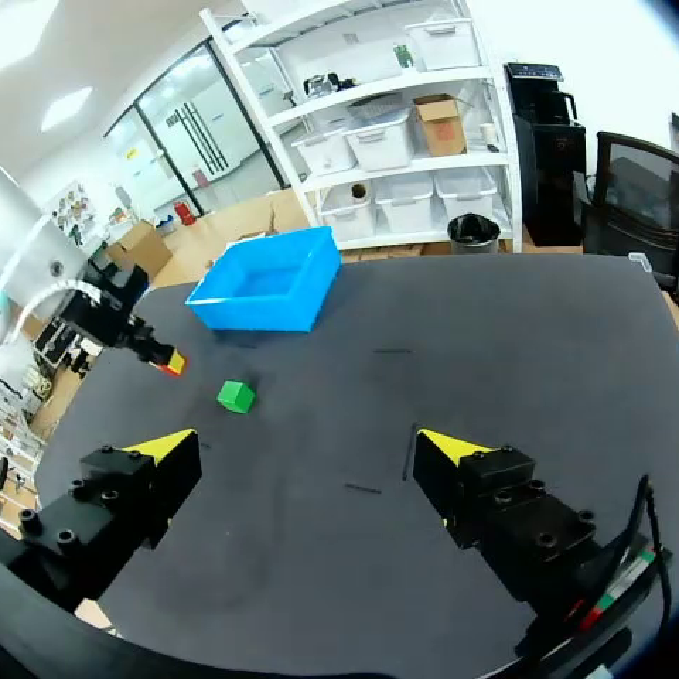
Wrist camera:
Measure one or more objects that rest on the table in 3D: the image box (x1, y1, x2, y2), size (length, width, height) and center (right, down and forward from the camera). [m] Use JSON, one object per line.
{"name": "green cube", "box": [218, 381, 256, 414], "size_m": [0.036, 0.032, 0.027], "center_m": [-0.129, 0.076, 0.357]}

